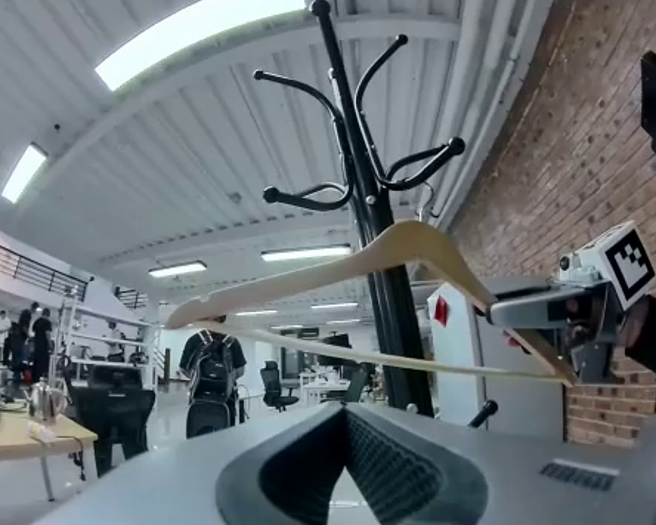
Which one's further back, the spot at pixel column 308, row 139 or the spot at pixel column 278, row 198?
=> The spot at pixel column 308, row 139
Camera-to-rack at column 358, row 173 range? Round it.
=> Approximately 0.3 m
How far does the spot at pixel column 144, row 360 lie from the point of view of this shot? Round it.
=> Approximately 3.5 m
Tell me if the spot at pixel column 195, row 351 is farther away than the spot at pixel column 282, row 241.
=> Nope
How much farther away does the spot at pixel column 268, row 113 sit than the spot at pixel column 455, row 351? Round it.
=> Approximately 0.7 m
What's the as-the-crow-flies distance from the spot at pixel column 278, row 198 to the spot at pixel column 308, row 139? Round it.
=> Approximately 1.8 m
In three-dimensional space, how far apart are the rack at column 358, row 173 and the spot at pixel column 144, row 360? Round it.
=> Approximately 5.2 m
